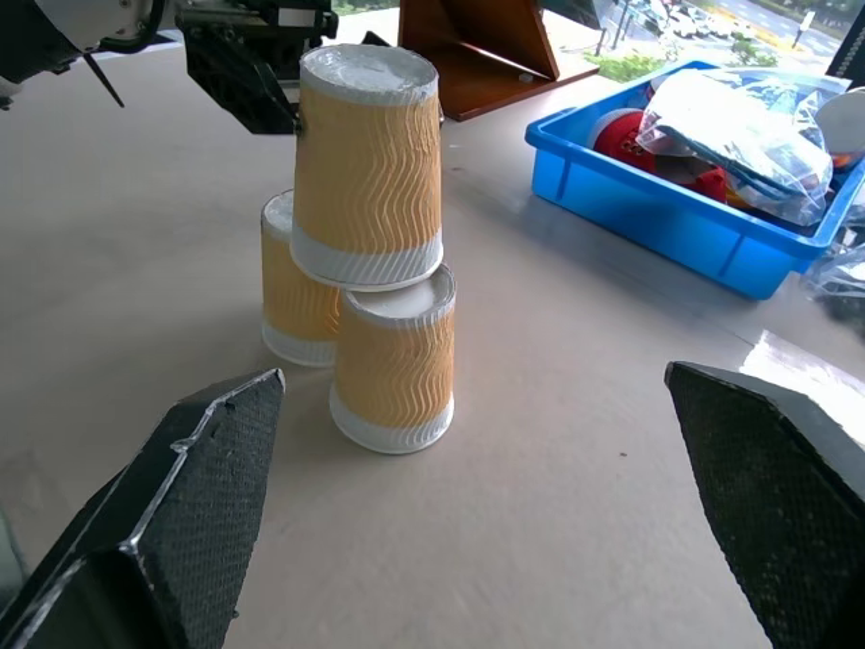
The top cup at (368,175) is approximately 2.4 inches in width.
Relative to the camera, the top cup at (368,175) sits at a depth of 8.3 inches.
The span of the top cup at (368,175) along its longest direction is 4.1 inches.
